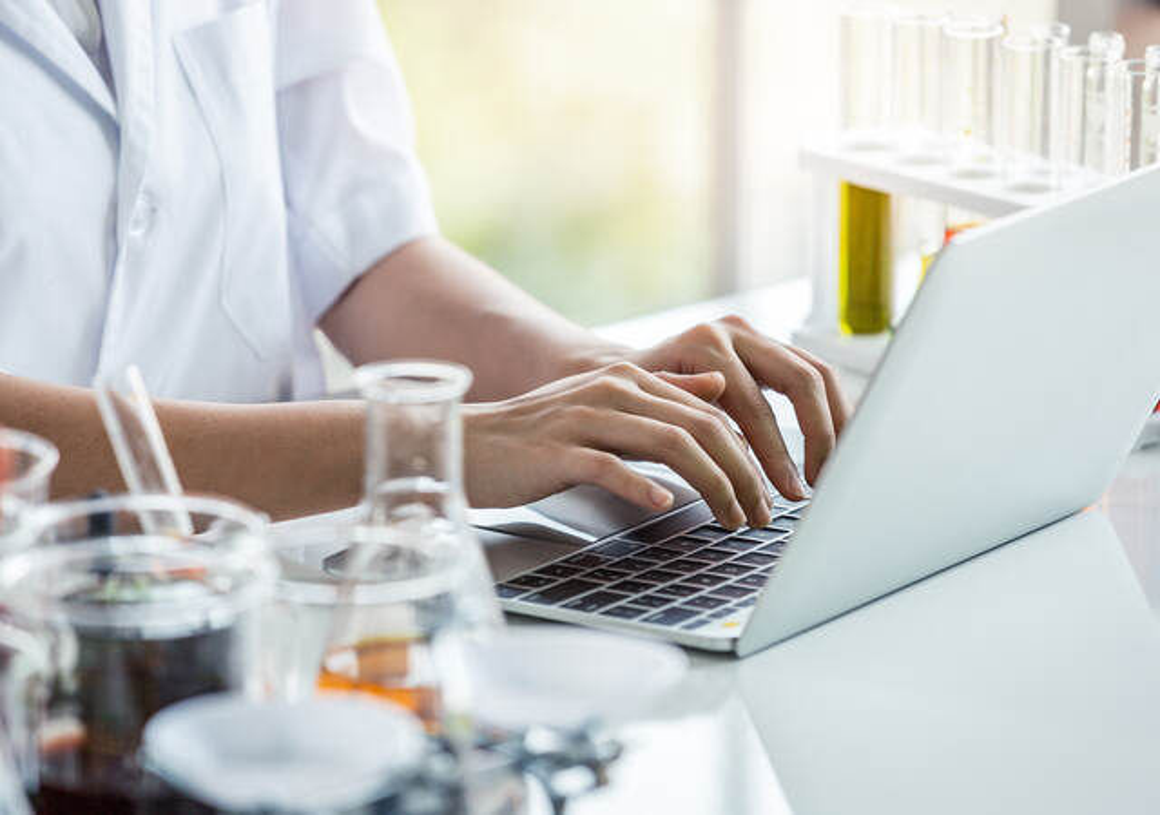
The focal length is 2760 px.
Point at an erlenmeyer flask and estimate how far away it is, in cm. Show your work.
Position in the image: (423, 466)
Opposite edges: (392, 363), (470, 622)
Span in pixels = √((470 - 392)² + (622 - 363)²) = 270 px
True span ≈ 10.6 cm
Distance from the camera = focal length × true span / span in pixels = 2760 × 10.6 / 270 = 108.4 cm
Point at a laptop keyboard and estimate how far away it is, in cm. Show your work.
Position in the image: (662, 569)
Opposite edges: (502, 598), (782, 551)
Span in pixels = √((782 - 502)² + (598 - 551)²) = 284 px
True span ≈ 14.6 cm
Distance from the camera = focal length × true span / span in pixels = 2760 × 14.6 / 284 = 141.9 cm
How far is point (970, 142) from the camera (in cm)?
201.3
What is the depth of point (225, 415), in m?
1.553
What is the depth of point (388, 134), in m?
1.996
